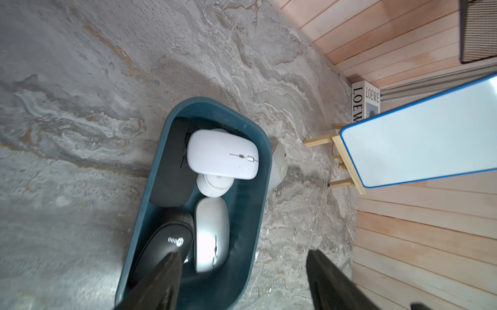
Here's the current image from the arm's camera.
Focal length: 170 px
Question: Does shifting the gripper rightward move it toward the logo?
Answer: nope

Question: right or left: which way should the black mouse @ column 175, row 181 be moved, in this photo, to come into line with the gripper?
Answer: right

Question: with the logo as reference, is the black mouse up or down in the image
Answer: up

